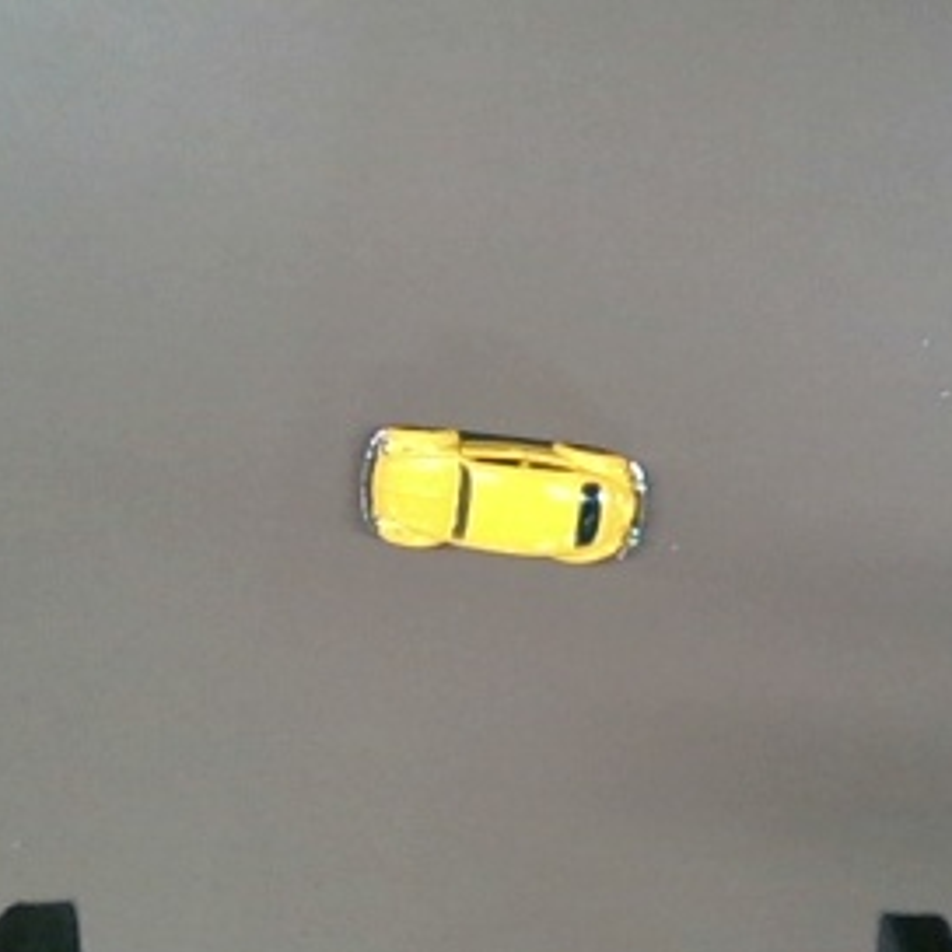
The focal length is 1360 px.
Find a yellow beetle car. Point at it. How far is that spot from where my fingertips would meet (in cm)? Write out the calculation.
Where the fingertips would meet: at (489, 943), depth ≈ 16.4 cm
Yellow beetle car: at (495, 495), depth ≈ 52.7 cm
Ahead = object depth - fingertip depth = 52.7 - 16.4 = 36.3 cm
Right of the fingertips ≈ -2.2 cm
Down from the fingertips ≈ -4.2 cm
Total distance = √(ahead² + right² + down²) = √(36.3² + (-2.2)² + (-4.2)²) = 36.6 cm
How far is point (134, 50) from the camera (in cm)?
52.5
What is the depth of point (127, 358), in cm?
54.6
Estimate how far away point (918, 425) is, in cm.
56.3
